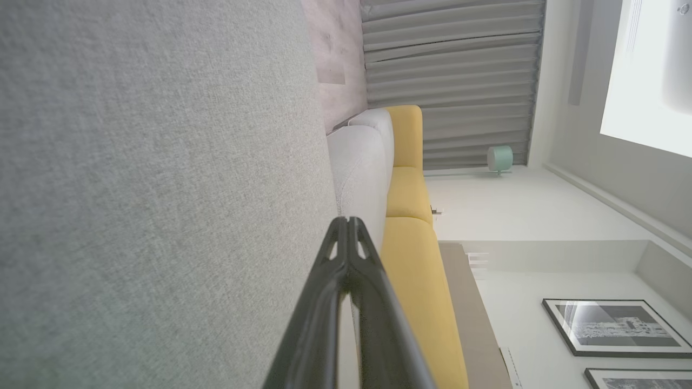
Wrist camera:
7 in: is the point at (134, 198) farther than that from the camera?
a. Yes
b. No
b. No
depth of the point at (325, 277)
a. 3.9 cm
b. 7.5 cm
b. 7.5 cm
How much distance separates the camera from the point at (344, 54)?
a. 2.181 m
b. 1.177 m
a. 2.181 m
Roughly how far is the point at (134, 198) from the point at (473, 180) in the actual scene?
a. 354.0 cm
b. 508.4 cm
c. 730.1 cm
a. 354.0 cm
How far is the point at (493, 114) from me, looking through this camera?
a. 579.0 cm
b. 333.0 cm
b. 333.0 cm
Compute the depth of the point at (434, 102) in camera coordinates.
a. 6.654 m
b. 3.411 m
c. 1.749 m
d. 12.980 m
b. 3.411 m
